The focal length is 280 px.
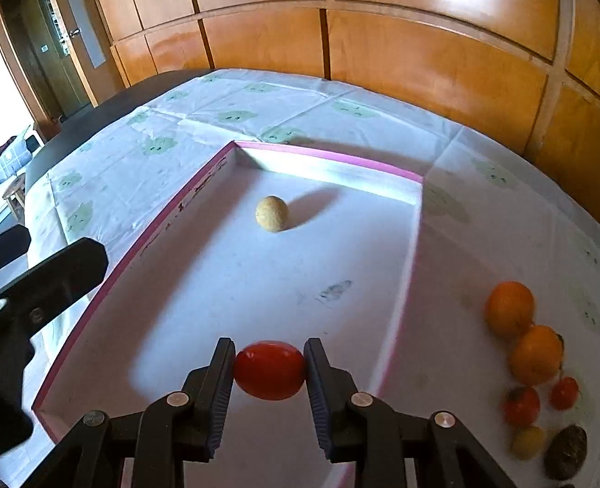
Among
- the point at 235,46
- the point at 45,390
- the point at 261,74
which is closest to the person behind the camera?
the point at 45,390

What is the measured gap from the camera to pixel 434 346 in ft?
0.526

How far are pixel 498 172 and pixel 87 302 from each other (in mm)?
459

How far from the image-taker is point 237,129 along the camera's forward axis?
1.121ft

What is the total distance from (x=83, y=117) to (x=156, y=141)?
0.495m

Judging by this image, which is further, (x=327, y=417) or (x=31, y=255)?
(x=31, y=255)

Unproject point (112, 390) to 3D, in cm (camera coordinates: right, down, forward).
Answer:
(-12.5, 9.7, 14.0)

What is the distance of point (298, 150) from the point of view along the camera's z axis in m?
0.248

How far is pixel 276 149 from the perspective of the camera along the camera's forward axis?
256 millimetres

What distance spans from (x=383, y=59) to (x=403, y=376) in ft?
1.482

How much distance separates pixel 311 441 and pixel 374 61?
0.506m

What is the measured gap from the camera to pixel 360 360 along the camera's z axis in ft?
0.509

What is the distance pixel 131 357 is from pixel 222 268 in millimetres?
93

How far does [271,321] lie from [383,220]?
0.120 m

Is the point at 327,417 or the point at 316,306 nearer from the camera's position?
the point at 327,417

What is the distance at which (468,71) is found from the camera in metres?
0.298

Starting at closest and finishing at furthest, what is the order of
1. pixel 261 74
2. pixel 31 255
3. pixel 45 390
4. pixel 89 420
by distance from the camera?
1. pixel 89 420
2. pixel 45 390
3. pixel 31 255
4. pixel 261 74

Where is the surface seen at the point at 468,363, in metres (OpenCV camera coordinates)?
(0.115, 0.075, 0.151)

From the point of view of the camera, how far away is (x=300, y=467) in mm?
117

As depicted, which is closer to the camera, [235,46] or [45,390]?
[45,390]

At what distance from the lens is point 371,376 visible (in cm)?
14.8

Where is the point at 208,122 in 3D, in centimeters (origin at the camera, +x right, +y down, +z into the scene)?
(-12.8, -18.1, 37.1)

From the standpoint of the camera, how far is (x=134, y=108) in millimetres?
497
